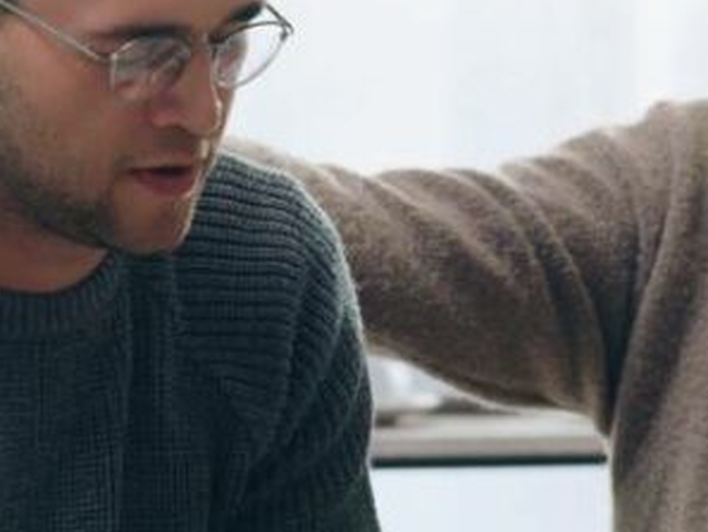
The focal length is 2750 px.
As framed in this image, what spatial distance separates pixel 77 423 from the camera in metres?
1.68

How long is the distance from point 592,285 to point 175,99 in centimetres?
42

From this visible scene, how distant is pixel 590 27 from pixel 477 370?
2.00 ft

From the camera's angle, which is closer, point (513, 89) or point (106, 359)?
point (106, 359)

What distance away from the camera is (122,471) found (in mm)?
1705

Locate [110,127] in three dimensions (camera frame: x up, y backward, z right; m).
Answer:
(0.08, -1.65, -0.15)

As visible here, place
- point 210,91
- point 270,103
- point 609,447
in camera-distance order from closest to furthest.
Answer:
point 210,91
point 609,447
point 270,103

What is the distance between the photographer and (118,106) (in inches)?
65.1

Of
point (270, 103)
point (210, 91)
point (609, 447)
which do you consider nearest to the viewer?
point (210, 91)

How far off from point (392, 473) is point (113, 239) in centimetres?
89

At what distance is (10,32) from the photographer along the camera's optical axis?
167 cm

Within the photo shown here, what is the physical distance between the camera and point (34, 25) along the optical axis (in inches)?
65.3

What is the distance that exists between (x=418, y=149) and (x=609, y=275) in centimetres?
55

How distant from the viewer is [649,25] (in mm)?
2486

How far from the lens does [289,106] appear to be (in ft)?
8.07

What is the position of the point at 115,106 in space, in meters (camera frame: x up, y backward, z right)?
(0.10, -1.65, -0.14)

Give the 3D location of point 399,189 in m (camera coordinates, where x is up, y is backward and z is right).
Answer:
(0.05, -1.95, 0.03)

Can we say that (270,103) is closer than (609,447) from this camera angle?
No

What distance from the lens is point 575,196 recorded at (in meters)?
1.96

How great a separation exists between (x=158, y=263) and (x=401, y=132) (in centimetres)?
75

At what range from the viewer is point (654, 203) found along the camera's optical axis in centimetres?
196

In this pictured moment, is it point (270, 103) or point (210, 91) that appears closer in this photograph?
point (210, 91)

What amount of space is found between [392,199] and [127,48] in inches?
13.4
